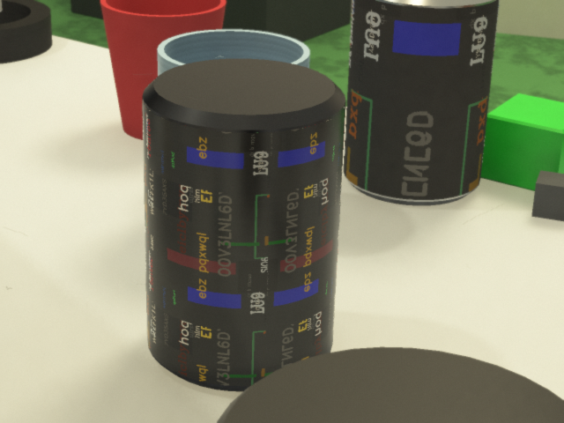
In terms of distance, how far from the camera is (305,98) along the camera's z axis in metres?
0.41

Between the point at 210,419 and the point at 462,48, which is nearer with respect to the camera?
the point at 210,419

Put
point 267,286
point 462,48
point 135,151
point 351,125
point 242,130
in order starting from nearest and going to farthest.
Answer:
point 242,130 → point 267,286 → point 462,48 → point 351,125 → point 135,151

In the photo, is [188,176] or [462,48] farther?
[462,48]

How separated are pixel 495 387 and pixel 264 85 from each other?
8.16 inches

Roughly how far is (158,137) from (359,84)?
0.673ft

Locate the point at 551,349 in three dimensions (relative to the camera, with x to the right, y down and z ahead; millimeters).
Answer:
(109, 56, 473)

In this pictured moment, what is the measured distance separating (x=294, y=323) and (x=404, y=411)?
0.652 ft

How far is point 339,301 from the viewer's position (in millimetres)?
504

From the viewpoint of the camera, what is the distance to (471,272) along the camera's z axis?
0.53 meters

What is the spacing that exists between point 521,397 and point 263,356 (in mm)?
200

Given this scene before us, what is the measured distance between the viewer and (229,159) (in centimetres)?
39.5

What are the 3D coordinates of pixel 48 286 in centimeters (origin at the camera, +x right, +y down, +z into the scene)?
(-10.2, 3.3, 50.9)

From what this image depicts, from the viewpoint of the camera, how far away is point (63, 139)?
0.68 metres

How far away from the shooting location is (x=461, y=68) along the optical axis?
571 mm

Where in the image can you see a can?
(241,218)

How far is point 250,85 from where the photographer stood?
421mm

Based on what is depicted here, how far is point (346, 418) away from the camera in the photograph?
227 millimetres
